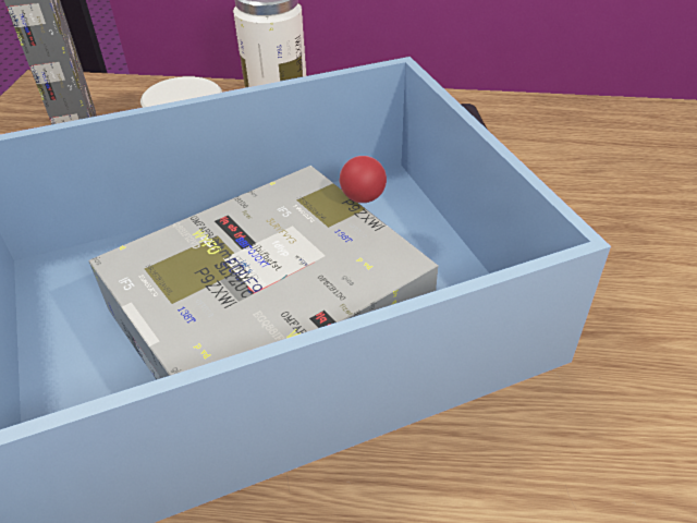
* **the ball at pixel (363, 179) camera depth (millimetres):** 522
* **range to the box at pixel (256, 274) (millimetres):** 486
* **deeper object, the spot at pixel (379, 271) vs the spot at pixel (39, 230):** spot at pixel (39, 230)
* **the spot at pixel (672, 509) range from camera (millimetres):** 403
